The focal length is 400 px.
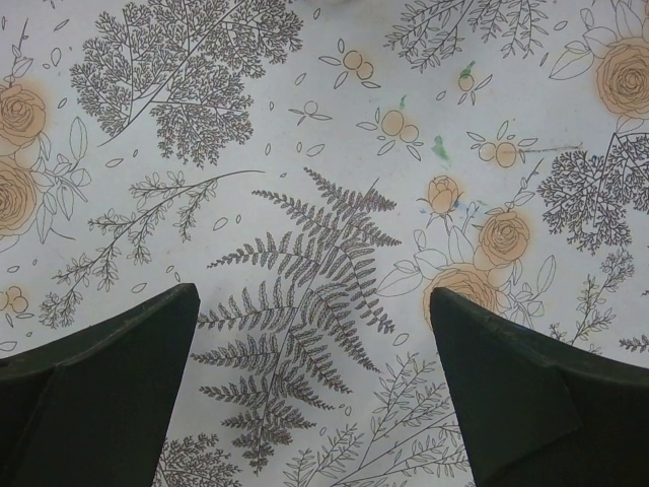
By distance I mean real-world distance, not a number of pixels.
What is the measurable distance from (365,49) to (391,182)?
0.067m

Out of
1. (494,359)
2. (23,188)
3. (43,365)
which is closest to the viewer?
(43,365)

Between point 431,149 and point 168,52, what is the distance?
138mm

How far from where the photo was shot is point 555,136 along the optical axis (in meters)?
0.204

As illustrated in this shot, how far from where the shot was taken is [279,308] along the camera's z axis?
0.661ft

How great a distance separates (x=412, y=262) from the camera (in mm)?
203

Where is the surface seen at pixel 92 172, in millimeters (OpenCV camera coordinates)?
(-110, -36, 193)

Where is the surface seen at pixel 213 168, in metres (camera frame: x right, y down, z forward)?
(-0.051, -0.039, 0.196)

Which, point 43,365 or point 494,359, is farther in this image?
point 494,359

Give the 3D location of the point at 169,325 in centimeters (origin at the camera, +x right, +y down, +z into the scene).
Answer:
(-4.5, 2.4, 12.2)

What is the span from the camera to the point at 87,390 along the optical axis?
0.266 feet

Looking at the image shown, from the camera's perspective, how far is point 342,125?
19.8 centimetres

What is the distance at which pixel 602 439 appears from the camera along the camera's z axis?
0.065 m

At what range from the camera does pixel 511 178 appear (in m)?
0.204

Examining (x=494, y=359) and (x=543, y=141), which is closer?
(x=494, y=359)

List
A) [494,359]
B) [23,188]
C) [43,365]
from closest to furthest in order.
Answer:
[43,365]
[494,359]
[23,188]

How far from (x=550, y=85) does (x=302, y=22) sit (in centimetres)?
13.0

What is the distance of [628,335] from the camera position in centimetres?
21.2

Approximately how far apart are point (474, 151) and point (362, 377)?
5.09 inches

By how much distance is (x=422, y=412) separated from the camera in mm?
208

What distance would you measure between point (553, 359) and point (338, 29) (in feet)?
0.583

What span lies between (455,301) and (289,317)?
0.097m

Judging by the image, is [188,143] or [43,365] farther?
[188,143]
